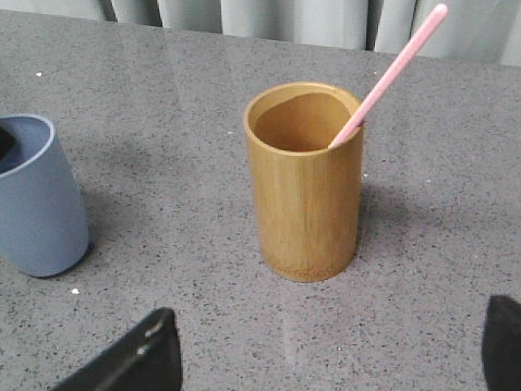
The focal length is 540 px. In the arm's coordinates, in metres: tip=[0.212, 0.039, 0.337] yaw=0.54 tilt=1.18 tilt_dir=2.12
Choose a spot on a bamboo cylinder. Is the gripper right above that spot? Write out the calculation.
Bamboo cylinder: pixel (305, 185)
Going straight down, the gripper lands: below the image
Gap right in the image ≈ -0.022 m
Gap up in the image ≈ 0.188 m
Image right, in the arm's axes = (cos(yaw), sin(yaw)) = (cos(0.54), sin(0.54)) = (0.858, 0.514)
Image up, in the arm's axes = (-sin(yaw), cos(yaw)) = (-0.514, 0.858)
Move = gap right · image right + gap up · image up = -0.022 · (0.858, 0.514) + 0.188 · (-0.514, 0.858) = (-0.116, 0.150) m
New position = tip + move = (0.212, 0.039) + (-0.116, 0.150) = (0.096, 0.189) m
Length of the move = √((-0.116)² + 0.150²) = 0.190 m
Lined up (within 0.02 m)? 0.190 ≥ 0.02, so no
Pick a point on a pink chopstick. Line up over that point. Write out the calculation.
Pink chopstick: pixel (436, 16)
Going straight down, the gripper lands: below the image
Gap right in the image ≈ 0.054 m
Gap up in the image ≈ 0.204 m
Image right, in the arm's axes = (cos(yaw), sin(yaw)) = (cos(0.54), sin(0.54)) = (0.858, 0.514)
Image up, in the arm's axes = (-sin(yaw), cos(yaw)) = (-0.514, 0.858)
Move = gap right · image right + gap up · image up = 0.054 · (0.858, 0.514) + 0.204 · (-0.514, 0.858) = (-0.059, 0.203) m
New position = tip + move = (0.212, 0.039) + (-0.059, 0.203) = (0.153, 0.242) m
Length of the move = √((-0.059)² + 0.203²) = 0.211 m
Lined up before moving (within 0.02 m)? 0.211 ≥ 0.02, so no
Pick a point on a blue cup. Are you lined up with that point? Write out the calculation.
Blue cup: pixel (34, 216)
Going straight down, the gripper lands: below the image
Gap right in the image ≈ -0.201 m
Gap up in the image ≈ 0.188 m
Image right, in the arm's axes = (cos(yaw), sin(yaw)) = (cos(0.54), sin(0.54)) = (0.858, 0.514)
Image up, in the arm's axes = (-sin(yaw), cos(yaw)) = (-0.514, 0.858)
Move = gap right · image right + gap up · image up = -0.201 · (0.858, 0.514) + 0.188 · (-0.514, 0.858) = (-0.269, 0.058) m
New position = tip + move = (0.212, 0.039) + (-0.269, 0.058) = (-0.057, 0.097) m
Length of the move = √((-0.269)² + 0.058²) = 0.275 m
Lined up (within 0.02 m)? 0.275 ≥ 0.02, so no
